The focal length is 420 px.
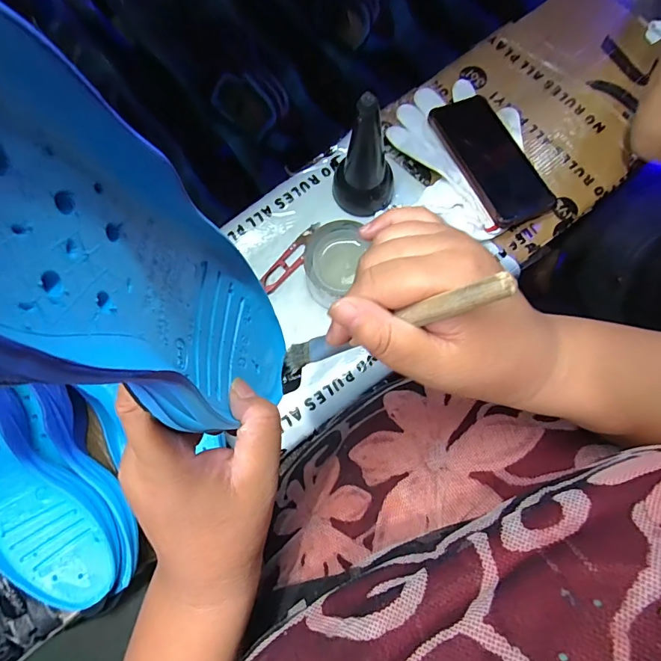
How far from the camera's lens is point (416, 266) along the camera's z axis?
0.192m

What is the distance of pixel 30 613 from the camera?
1.347 ft

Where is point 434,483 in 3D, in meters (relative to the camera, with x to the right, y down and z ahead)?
(0.061, 0.090, 0.250)

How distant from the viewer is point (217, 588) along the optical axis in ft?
0.688

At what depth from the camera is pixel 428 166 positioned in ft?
1.617

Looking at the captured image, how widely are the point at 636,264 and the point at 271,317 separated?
625 mm

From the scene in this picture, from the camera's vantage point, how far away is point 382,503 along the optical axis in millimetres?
257

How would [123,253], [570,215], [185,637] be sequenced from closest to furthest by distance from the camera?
[123,253]
[185,637]
[570,215]

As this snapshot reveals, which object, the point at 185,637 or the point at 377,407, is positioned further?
the point at 377,407

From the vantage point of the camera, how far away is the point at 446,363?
19.9 cm

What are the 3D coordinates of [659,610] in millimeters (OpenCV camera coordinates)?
(107, 91, 138)

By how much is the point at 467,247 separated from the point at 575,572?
0.138 meters

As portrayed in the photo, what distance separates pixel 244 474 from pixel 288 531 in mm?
107

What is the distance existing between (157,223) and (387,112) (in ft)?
1.492

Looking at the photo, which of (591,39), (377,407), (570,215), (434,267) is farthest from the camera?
(591,39)

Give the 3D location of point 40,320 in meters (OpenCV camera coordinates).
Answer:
(-0.071, -0.002, 0.104)

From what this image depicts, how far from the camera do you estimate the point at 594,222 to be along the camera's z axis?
2.204 ft

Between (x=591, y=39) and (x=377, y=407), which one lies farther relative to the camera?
(x=591, y=39)

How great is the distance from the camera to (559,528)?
17.6 cm

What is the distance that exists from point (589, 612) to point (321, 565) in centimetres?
15.4

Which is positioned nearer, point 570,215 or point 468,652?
point 468,652

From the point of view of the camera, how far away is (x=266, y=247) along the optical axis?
0.484m

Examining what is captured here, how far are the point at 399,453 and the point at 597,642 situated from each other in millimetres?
144
